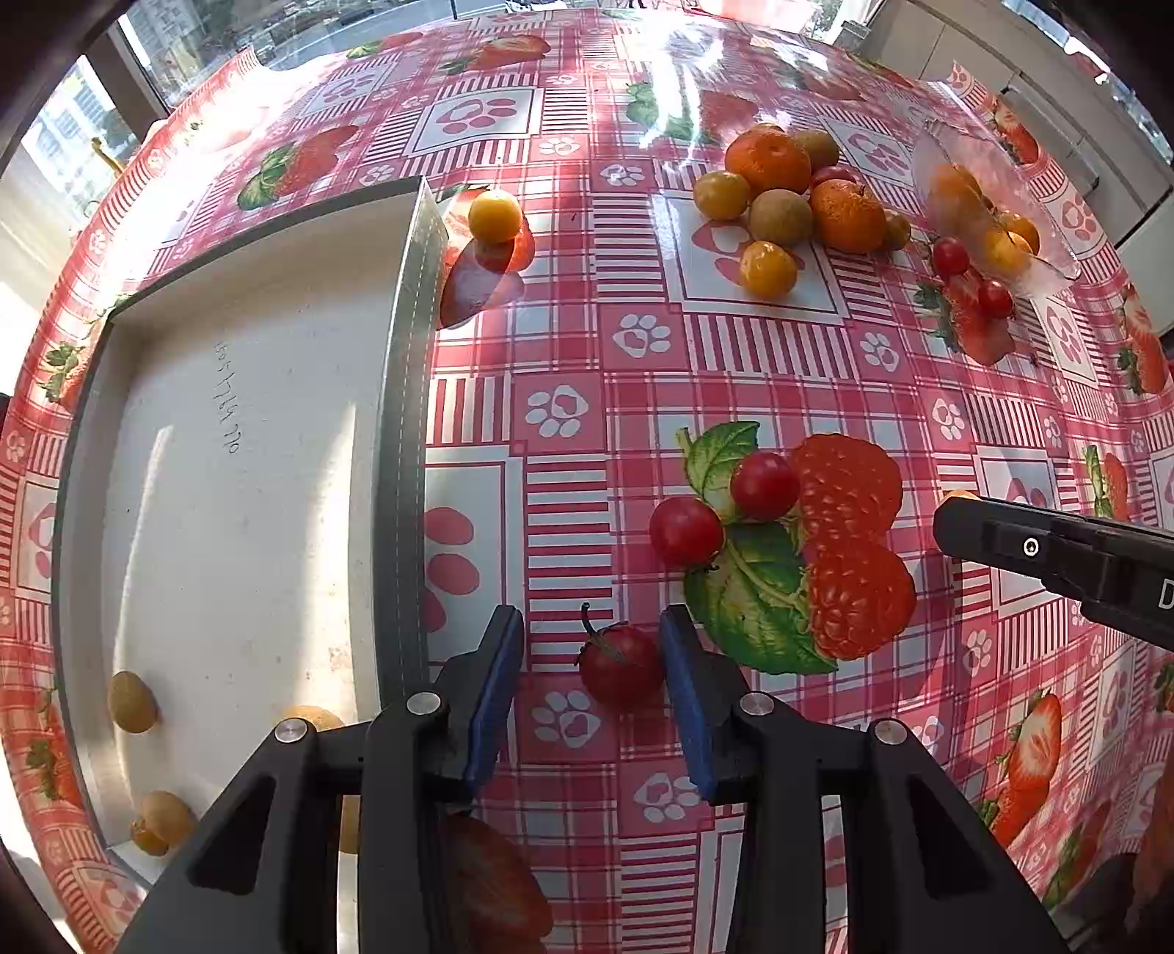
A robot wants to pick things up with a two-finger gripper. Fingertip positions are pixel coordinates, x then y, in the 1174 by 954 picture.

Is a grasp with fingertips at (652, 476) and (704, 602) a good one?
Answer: Yes

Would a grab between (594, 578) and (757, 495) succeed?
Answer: No

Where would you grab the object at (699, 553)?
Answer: [[639, 477], [726, 597]]

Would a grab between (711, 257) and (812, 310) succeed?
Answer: Yes

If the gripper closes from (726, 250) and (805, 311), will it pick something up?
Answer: Yes

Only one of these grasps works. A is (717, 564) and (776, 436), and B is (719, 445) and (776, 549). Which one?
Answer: B

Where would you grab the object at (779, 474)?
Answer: [[718, 435], [792, 549]]

